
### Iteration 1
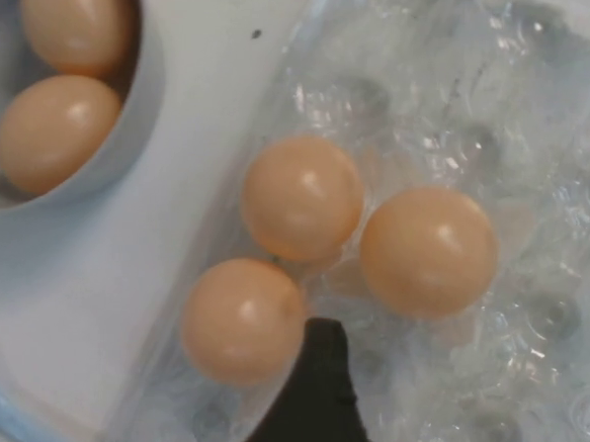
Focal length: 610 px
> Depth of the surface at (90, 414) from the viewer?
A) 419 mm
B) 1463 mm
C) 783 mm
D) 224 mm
D)
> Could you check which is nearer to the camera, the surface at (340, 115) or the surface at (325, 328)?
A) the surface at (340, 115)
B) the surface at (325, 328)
B)

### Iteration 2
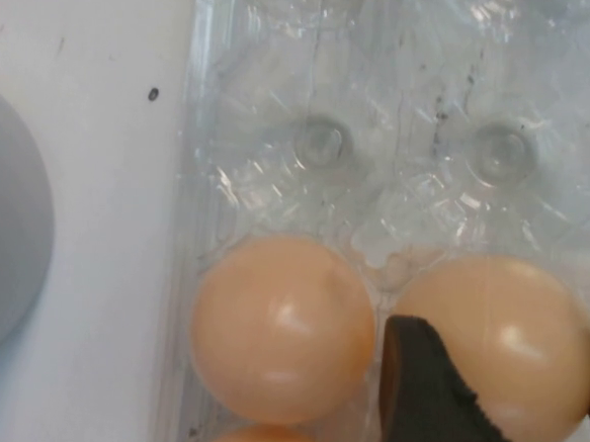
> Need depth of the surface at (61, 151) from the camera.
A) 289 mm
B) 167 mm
B)
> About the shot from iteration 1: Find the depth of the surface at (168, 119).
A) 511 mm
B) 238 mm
B)
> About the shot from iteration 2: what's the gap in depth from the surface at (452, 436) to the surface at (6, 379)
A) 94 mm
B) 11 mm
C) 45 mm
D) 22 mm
A)
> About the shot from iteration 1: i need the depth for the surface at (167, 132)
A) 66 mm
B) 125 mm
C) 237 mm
C)
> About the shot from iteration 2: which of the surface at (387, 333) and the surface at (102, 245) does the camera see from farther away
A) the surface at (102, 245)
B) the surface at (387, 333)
A)
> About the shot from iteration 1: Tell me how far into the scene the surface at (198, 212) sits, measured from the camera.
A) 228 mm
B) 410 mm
A)
